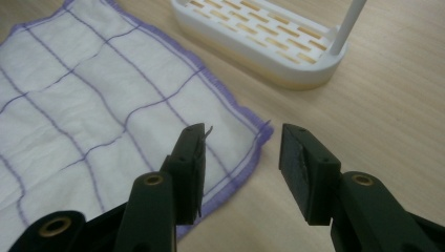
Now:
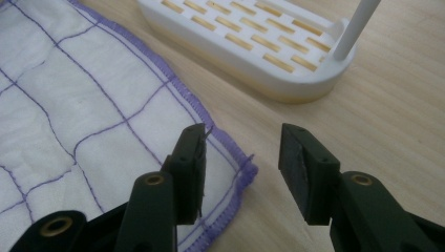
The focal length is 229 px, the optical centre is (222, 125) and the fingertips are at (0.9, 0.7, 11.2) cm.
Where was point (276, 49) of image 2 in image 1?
[285, 48]
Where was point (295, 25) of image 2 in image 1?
[300, 31]
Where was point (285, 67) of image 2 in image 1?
[293, 62]
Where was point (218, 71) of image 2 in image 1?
[239, 65]
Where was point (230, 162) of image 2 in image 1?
[250, 129]
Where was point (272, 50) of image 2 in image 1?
[282, 49]
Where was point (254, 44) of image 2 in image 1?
[268, 44]
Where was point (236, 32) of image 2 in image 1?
[253, 35]
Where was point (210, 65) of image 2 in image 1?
[232, 60]
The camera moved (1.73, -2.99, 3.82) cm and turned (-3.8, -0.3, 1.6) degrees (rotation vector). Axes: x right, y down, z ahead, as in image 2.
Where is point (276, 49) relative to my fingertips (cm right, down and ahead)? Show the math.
Same point in image 1: (285, 48)
Lens distortion: small
Corrected for the turn = (285, 48) rotated by (3.8, 0.3, -1.6) degrees = (285, 29)
Disparity in y = 29 - 49 = -20 px
Pixels from centre = 29 - 125 = -96 px
Depth = (focal length × move down - pixels from centre × move ahead) / disparity = (229 × (-2.99) - (-96) × 3.82) / (-20) = (-684.71 - (-366.72)) / (-20) = -317.99 / (-20) = 15.9 cm
Right of the camera = (x - centre x) × depth / focal length = (276 - 222) × 15.9 / 229 = 3.7 cm
Down from the camera = (y - centre y) × depth / focal length = (49 - 125) × 15.9 / 229 = -5.3 cm
Offset = (right, down, depth) - fingertips = (3.7, -5.3, 15.9) - (0.9, 0.7, 11.2) = (2.8, -6.0, 4.7) cm
Between the fingers? no
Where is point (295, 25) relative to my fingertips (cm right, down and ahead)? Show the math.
Same point in image 1: (300, 31)
Lens distortion: small
Corrected for the turn = (300, 31) rotated by (3.8, 0.3, -1.6) degrees = (301, 10)
Disparity in y = 10 - 25 = -15 px
Pixels from centre = 10 - 125 = -115 px
Depth = (focal length × move down - pixels from centre × move ahead) / disparity = (229 × (-2.99) - (-115) × 3.82) / (-15) = (-684.71 - (-439.3)) / (-15) = -245.41 / (-15) = 16.4 cm
Right of the camera = (x - centre x) × depth / focal length = (295 - 222) × 16.4 / 229 = 5.2 cm
Down from the camera = (y - centre y) × depth / focal length = (25 - 125) × 16.4 / 229 = -7.2 cm
Offset = (right, down, depth) - fingertips = (5.2, -7.2, 16.4) - (0.9, 0.7, 11.2) = (4.3, -7.9, 5.2) cm
Between the fingers? no
